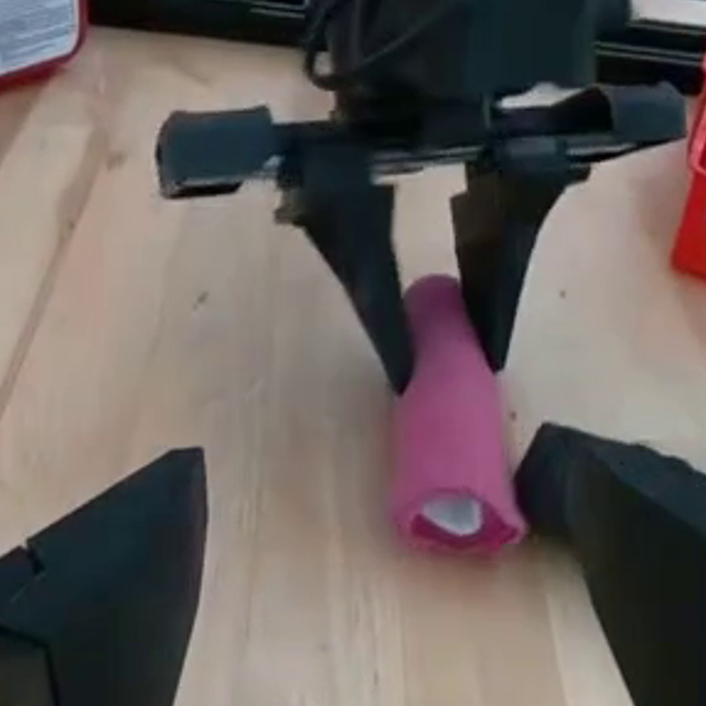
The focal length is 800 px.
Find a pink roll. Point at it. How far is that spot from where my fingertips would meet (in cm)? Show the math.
Where the fingertips would meet: pixel (388, 481), depth ≈ 10.9 cm
Pink roll: pixel (456, 507), depth ≈ 25.3 cm
Forward = object depth - fingertip depth = 25.3 - 10.9 = 14.4 cm
Right of the fingertips ≈ 3.6 cm
Down from the fingertips ≈ 3.3 cm
Distance = sqrt(forward^2 + right^2 + down^2) = sqrt(14.4^2 + 3.6^2 + 3.3^2) = 15.2 cm
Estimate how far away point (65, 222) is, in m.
0.366
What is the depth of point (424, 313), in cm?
29.9
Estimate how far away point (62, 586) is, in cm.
6.6
